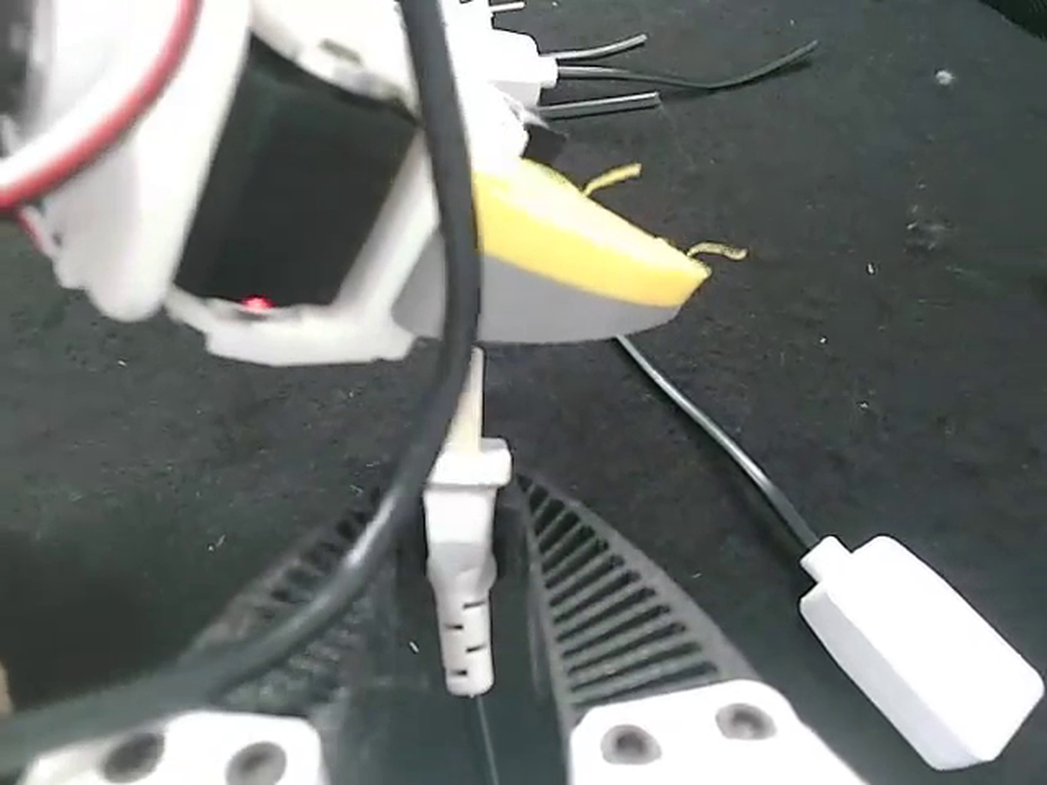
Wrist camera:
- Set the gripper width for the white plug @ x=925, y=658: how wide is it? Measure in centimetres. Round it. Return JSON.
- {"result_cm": 3}
